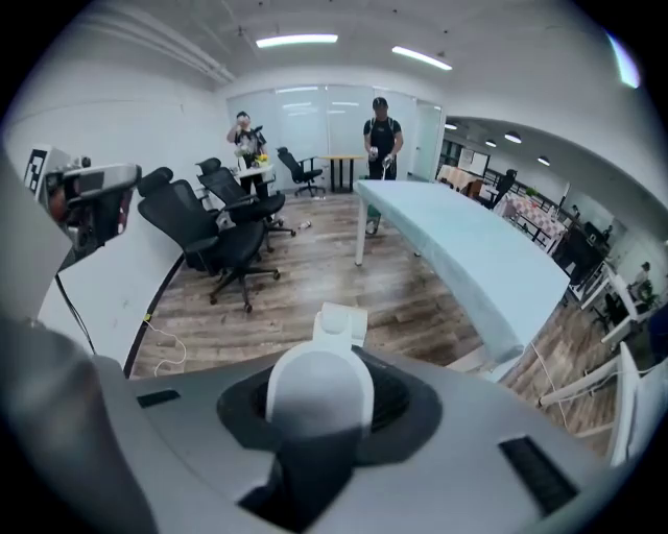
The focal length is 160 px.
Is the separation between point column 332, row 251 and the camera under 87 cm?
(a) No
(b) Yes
(a) No
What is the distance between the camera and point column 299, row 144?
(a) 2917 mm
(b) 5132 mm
(a) 2917 mm
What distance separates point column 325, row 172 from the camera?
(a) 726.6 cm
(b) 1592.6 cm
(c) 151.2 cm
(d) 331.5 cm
(d) 331.5 cm
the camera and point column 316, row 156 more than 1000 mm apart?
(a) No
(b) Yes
(b) Yes
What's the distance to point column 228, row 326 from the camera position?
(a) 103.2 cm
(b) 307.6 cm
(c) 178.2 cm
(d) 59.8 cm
(a) 103.2 cm
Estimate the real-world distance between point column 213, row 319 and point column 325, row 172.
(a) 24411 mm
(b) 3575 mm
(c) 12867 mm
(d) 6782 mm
(b) 3575 mm
